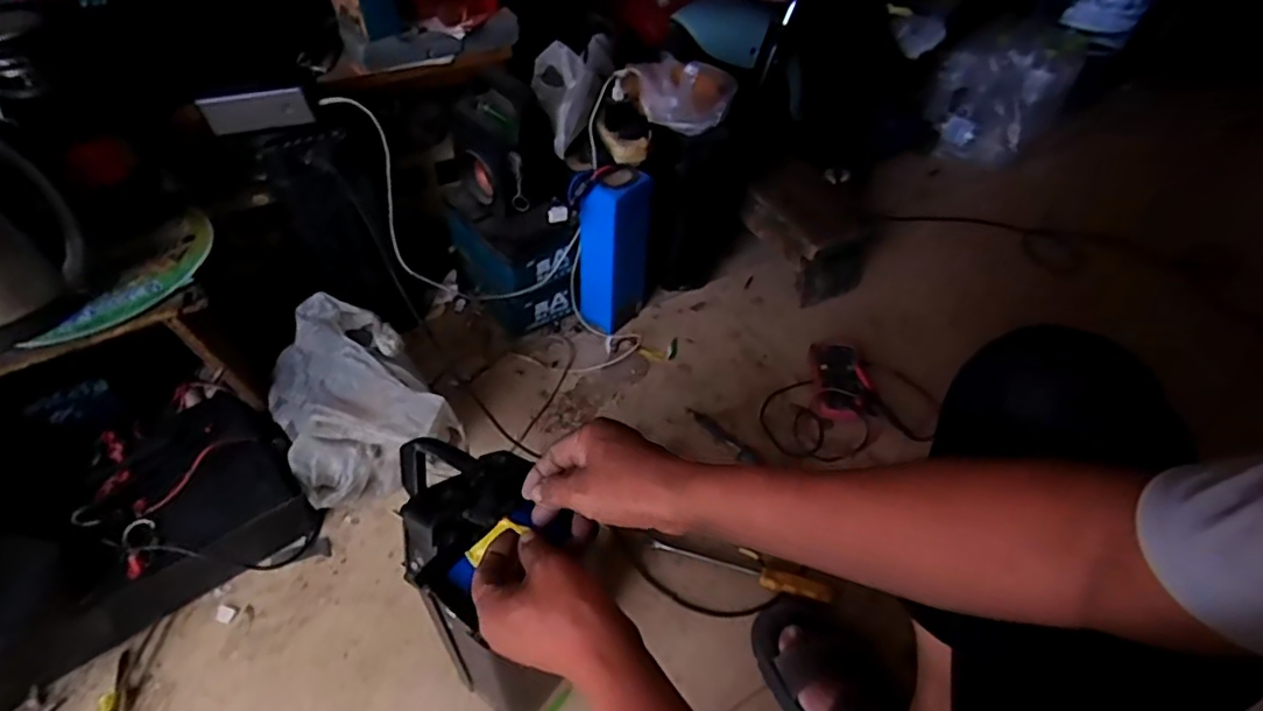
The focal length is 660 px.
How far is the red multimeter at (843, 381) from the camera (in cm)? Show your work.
Opposite edges: (839, 343), (839, 420)
Physical size ~ 11.9 cm
Apparent size = 420 - 343 = 77 px
Depth = focal length * physical size / apparent size = 660 * 11.9 / 77 = 102.0 cm
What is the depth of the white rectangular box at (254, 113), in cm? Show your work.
Opposite edges: (204, 117), (308, 104)
Physical size ~ 12.6 cm
Apparent size = sqrt((308 - 204)**2 + (117 - 104)**2) = 105 px
Depth = focal length * physical size / apparent size = 660 * 12.6 / 105 = 79.2 cm
